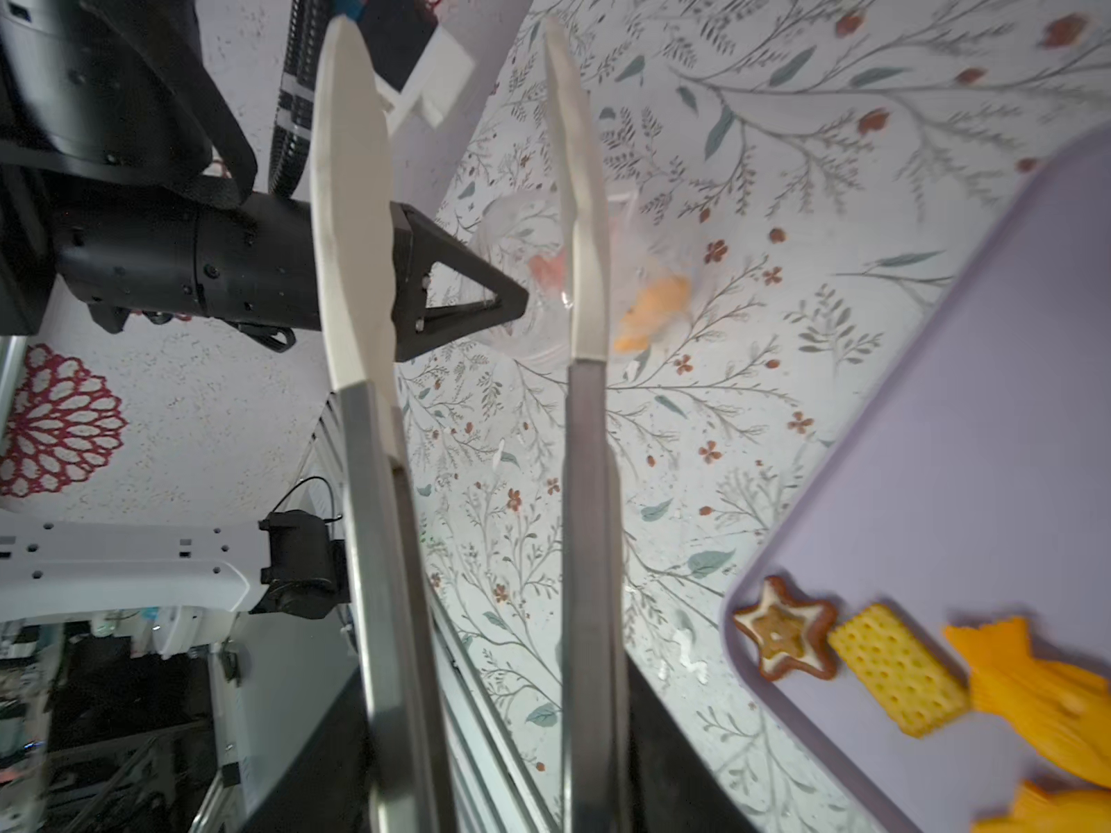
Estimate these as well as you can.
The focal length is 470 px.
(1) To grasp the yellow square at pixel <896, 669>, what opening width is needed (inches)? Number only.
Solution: 1.3
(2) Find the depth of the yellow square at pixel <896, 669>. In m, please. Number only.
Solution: 0.220
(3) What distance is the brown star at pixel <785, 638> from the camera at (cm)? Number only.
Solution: 24.6
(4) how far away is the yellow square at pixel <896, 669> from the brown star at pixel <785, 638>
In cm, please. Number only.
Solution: 4.5
